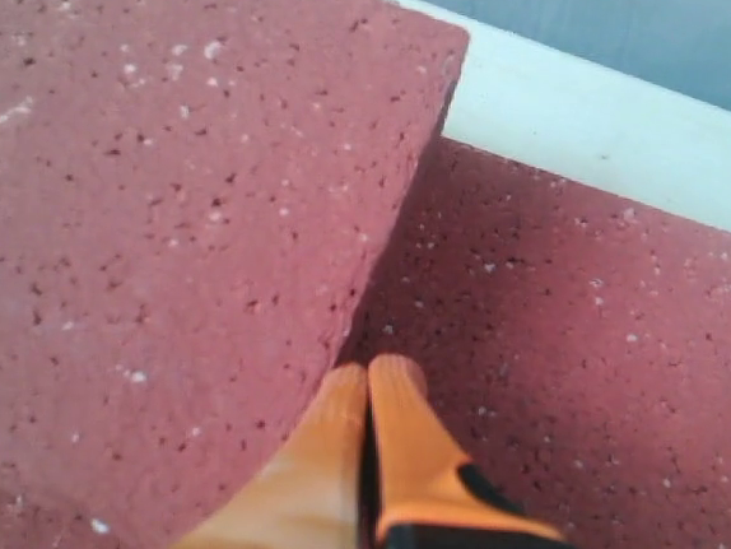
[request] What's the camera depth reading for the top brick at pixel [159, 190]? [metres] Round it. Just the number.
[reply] 0.12
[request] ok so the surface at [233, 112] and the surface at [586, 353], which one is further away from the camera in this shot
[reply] surface at [586, 353]
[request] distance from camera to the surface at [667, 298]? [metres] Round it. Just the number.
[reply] 0.17
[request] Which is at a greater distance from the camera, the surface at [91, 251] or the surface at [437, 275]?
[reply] surface at [437, 275]
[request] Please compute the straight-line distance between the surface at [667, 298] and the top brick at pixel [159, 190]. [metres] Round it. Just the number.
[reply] 0.14
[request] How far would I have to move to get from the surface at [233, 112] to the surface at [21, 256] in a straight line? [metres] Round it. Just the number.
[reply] 0.05
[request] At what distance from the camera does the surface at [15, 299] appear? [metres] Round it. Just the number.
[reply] 0.12
